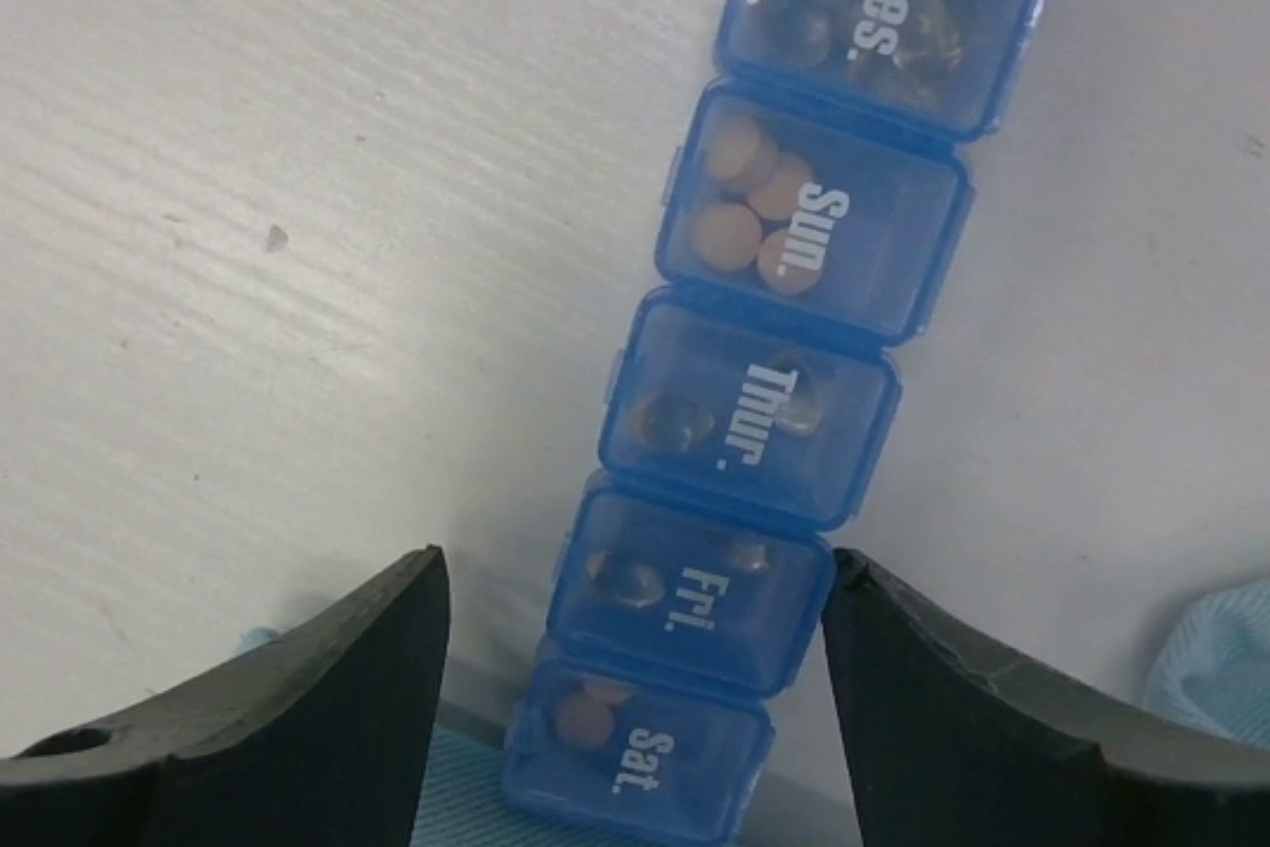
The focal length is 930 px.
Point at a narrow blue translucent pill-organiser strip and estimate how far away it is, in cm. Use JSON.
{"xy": [885, 8], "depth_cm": 11.7}
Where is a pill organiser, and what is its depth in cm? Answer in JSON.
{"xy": [812, 211], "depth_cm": 12.5}
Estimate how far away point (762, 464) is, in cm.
13.3
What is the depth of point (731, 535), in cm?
13.5
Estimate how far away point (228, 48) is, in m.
0.136
